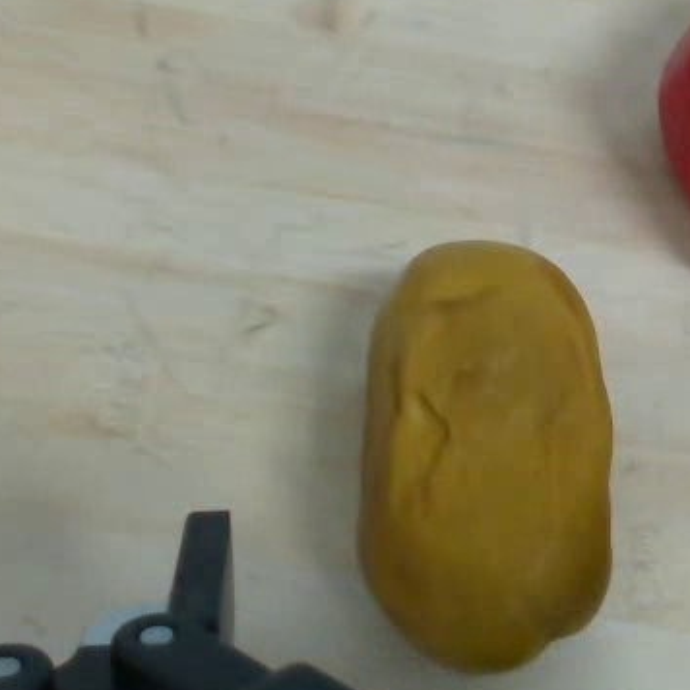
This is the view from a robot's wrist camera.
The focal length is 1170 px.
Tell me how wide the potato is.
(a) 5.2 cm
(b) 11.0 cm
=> (a)
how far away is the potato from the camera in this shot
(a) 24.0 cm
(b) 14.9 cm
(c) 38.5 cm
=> (a)
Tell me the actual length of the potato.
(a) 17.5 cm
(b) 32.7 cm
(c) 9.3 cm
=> (c)
